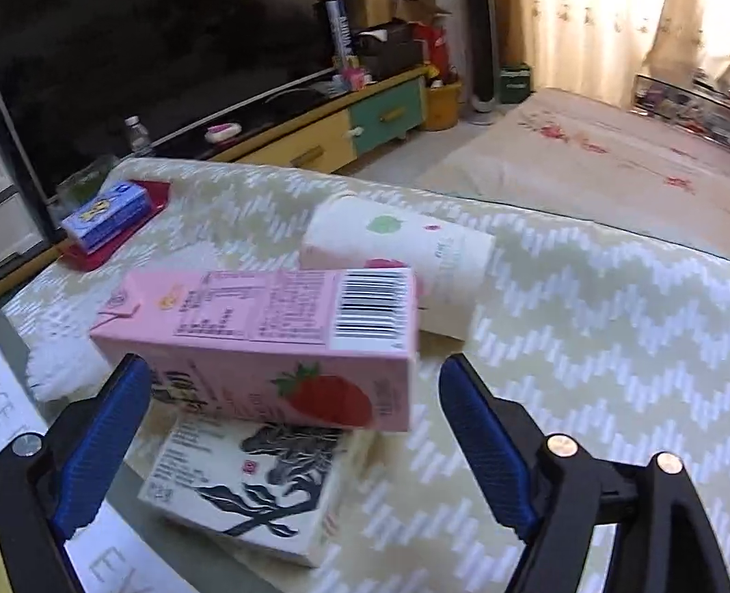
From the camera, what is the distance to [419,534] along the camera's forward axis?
0.492ft

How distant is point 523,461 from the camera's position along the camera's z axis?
0.246ft

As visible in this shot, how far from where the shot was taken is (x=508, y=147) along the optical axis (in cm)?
146.5

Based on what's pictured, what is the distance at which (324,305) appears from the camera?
135 mm

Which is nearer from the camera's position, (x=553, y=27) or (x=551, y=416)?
(x=551, y=416)

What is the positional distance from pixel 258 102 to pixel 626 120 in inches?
68.12

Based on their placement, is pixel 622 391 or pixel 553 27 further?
pixel 553 27

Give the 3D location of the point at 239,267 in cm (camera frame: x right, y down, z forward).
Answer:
(-8.5, -1.9, 27.7)

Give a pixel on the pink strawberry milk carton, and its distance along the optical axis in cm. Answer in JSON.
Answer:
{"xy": [258, 343], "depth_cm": 12.5}

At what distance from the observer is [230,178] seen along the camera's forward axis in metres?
0.323

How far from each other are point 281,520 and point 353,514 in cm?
4.4

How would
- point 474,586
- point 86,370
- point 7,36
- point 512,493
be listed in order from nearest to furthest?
point 512,493
point 474,586
point 86,370
point 7,36

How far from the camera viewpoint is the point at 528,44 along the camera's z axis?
209.6 centimetres

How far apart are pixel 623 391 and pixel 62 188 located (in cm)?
145.5

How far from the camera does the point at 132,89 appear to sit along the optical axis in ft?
3.809

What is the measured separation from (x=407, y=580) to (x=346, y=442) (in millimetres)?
65

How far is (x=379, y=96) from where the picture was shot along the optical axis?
1.646 metres

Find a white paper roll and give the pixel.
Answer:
(401, 261)

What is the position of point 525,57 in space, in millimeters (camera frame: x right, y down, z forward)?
(1065, -1426, 2180)
